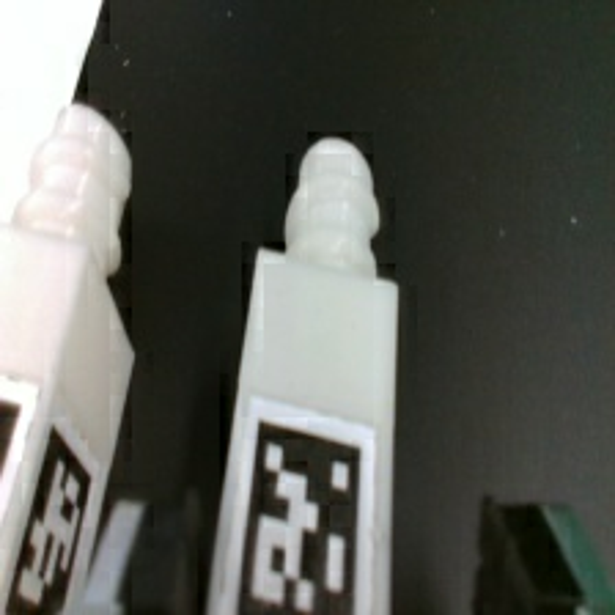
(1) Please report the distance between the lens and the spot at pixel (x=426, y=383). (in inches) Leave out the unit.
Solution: 4.6
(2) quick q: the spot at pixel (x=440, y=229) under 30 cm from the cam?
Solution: yes
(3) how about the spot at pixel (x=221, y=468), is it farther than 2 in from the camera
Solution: yes
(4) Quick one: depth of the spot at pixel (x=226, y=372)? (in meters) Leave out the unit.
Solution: 0.117
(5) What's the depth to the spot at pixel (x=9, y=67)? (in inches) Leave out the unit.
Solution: 5.7
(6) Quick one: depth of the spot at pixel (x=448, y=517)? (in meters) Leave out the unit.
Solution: 0.108
